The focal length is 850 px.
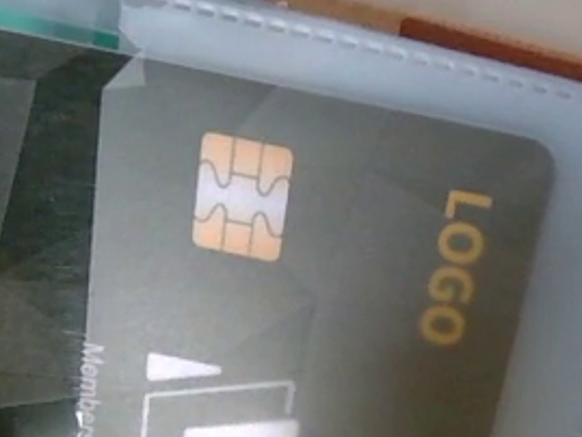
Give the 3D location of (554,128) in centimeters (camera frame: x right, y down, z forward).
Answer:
(2.5, -0.8, 7.8)

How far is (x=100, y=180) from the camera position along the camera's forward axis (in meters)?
0.095

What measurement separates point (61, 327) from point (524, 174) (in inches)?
2.16

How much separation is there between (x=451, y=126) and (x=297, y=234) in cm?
1.9

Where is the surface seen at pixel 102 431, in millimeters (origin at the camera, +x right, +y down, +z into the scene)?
(-22, 25, 101)

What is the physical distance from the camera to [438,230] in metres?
0.084

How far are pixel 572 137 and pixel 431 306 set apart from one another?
22 millimetres

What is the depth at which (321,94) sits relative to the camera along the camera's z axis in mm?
86

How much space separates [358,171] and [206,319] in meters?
0.023

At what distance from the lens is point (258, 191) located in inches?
3.52

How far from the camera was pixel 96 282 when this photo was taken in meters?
0.098

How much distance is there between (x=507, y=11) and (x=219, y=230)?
0.120 feet

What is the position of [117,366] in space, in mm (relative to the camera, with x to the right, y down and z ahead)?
(-19, 17, 99)

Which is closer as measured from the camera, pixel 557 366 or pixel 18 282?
pixel 557 366

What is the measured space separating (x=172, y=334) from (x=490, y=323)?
0.114 feet

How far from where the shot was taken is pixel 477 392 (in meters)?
0.085

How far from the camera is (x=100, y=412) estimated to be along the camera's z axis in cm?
10.1

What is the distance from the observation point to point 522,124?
0.259ft

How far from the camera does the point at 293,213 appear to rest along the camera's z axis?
0.291 feet
